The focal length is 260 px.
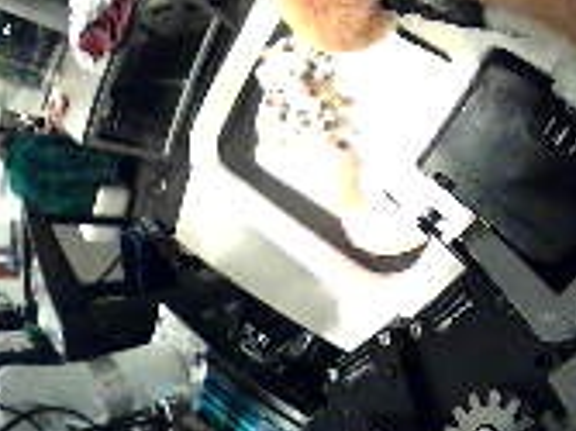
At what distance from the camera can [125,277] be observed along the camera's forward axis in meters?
1.317

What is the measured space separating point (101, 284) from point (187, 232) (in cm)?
110.2

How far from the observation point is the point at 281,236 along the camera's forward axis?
9.85 inches

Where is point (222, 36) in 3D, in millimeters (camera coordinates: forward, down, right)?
(1497, -1207, -472)

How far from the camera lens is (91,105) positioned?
100.4 cm

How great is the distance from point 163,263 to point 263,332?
3.621 ft

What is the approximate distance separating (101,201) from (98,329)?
157.4cm

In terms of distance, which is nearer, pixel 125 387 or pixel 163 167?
pixel 125 387

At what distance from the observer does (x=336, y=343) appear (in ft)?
1.137

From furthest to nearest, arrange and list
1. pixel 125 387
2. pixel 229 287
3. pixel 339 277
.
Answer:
pixel 229 287 → pixel 125 387 → pixel 339 277

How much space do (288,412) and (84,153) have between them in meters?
1.996

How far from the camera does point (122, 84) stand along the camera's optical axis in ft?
6.825

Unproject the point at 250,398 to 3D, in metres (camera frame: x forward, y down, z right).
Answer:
(0.354, 0.280, -0.061)

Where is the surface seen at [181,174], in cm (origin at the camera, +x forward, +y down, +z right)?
(160.4, -25.4, -69.3)

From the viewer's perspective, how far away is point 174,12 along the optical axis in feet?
5.959

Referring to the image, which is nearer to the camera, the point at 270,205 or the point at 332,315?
the point at 270,205

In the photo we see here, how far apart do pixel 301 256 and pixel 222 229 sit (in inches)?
10.31

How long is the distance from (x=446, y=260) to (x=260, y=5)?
35.0 cm

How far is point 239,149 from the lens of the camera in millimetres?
379

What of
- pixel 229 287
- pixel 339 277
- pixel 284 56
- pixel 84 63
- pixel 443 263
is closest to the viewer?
pixel 443 263

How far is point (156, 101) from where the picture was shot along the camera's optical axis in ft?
5.900

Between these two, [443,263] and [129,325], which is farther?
[129,325]

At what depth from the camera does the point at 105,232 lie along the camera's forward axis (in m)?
1.803
